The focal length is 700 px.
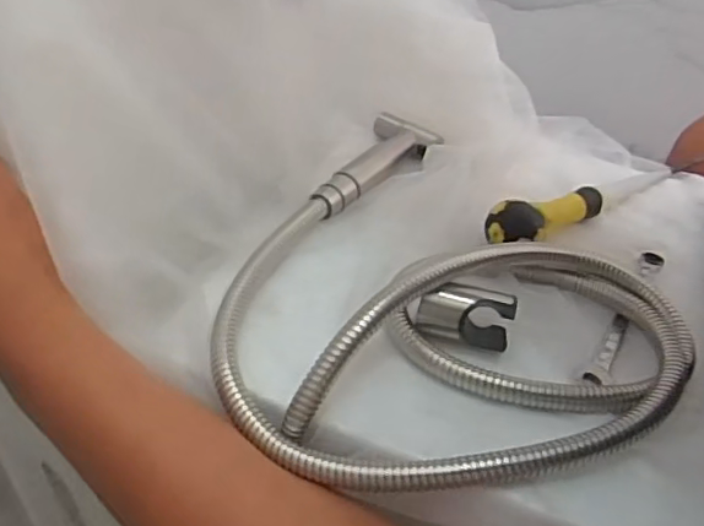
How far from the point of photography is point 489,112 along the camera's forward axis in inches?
19.97

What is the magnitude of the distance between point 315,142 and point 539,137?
0.170m

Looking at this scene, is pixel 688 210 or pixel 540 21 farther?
pixel 540 21

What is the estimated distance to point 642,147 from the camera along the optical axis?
0.830 metres

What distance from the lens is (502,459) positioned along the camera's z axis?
0.309 metres

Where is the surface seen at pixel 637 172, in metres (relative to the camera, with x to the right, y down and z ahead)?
(0.220, -0.070, 0.540)

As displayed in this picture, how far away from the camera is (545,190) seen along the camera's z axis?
1.688 ft

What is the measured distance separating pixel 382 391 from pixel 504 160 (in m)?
0.228

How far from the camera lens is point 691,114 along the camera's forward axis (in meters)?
0.789

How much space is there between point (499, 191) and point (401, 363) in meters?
0.183

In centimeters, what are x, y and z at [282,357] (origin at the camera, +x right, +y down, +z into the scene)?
(-3.6, 4.9, 36.1)

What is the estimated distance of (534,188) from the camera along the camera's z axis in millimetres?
511

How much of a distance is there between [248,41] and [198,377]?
0.626ft

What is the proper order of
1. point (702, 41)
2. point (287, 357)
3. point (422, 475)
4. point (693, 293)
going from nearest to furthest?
1. point (422, 475)
2. point (287, 357)
3. point (693, 293)
4. point (702, 41)

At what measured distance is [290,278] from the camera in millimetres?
403

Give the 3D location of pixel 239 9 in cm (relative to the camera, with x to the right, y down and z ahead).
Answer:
(-6.3, -14.2, 38.8)

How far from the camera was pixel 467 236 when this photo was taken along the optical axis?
460mm

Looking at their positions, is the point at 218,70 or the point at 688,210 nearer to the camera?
the point at 218,70

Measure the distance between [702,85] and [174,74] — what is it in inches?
24.89

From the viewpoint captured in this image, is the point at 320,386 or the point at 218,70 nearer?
the point at 320,386

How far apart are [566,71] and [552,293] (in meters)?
0.469

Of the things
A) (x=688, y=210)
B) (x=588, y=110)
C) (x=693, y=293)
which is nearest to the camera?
(x=693, y=293)

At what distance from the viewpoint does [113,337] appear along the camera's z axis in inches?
13.01
